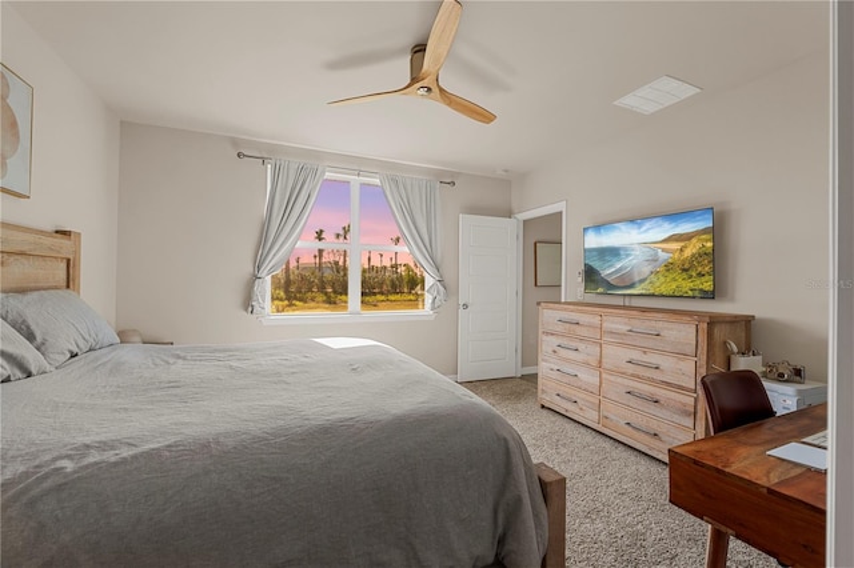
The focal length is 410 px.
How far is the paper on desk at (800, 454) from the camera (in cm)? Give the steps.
Edges: (767, 451), (827, 468)
Actual size ≈ 16.8 cm
Size in the image = √((827 − 767)² + (468 − 451)²) = 62 px
Depth = focal length × actual size / size in the image = 410 × 16.8 / 62 = 111.1 cm
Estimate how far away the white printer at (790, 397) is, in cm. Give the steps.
Edges: (765, 389), (827, 393)
Actual size ≈ 35.0 cm
Size in the image = √((827 − 765)² + (393 − 389)²) = 62 px
Depth = focal length × actual size / size in the image = 410 × 35.0 / 62 = 231.5 cm
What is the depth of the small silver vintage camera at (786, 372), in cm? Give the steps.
Edges: (763, 370), (805, 374)
Actual size ≈ 25.6 cm
Size in the image = √((805 − 763)² + (374 − 370)²) = 42 px
Depth = focal length × actual size / size in the image = 410 × 25.6 / 42 = 249.9 cm
